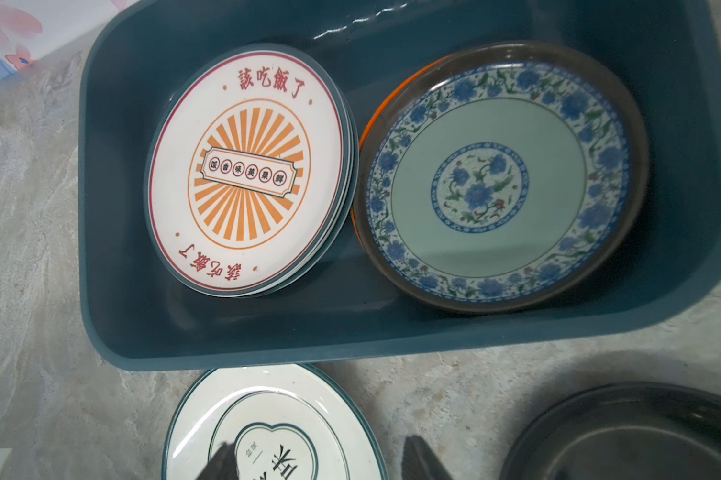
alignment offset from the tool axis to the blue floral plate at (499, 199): right: 4.4in, up: 1.6in
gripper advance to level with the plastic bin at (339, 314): 5.5in
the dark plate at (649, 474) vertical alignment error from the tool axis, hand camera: down: 3.1in
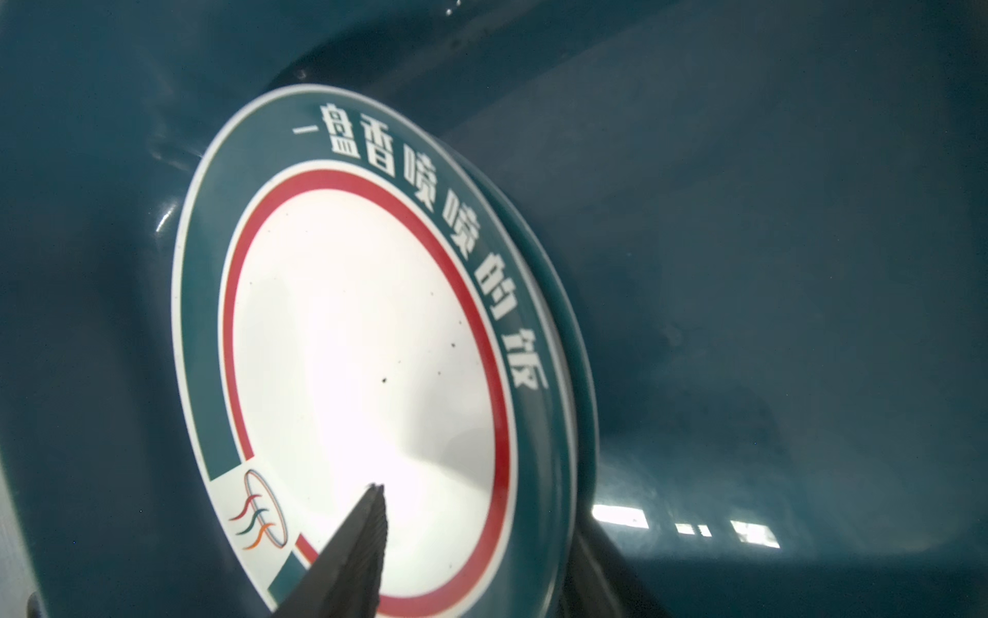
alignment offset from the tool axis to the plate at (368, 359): left: 1.4in, up: 0.8in
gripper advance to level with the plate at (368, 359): 1.4in
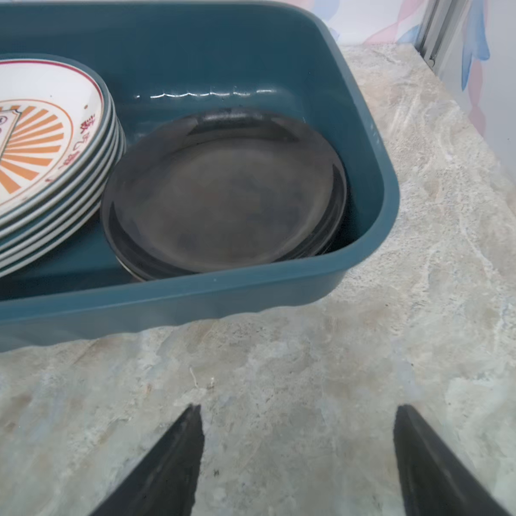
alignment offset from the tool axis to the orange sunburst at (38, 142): left: 7.4in, up: 2.5in
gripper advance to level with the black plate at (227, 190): 5.5in
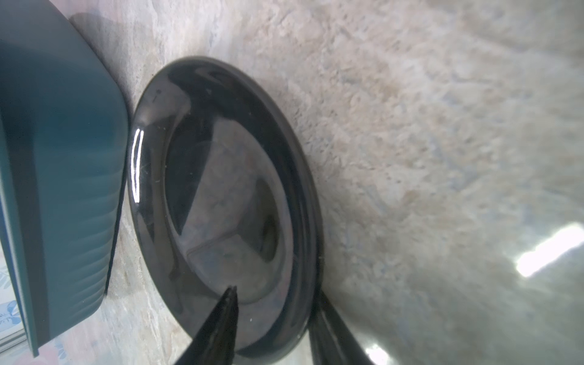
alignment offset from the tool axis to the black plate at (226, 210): left: 1.2in, up: 0.9in
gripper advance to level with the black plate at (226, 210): 1.3in
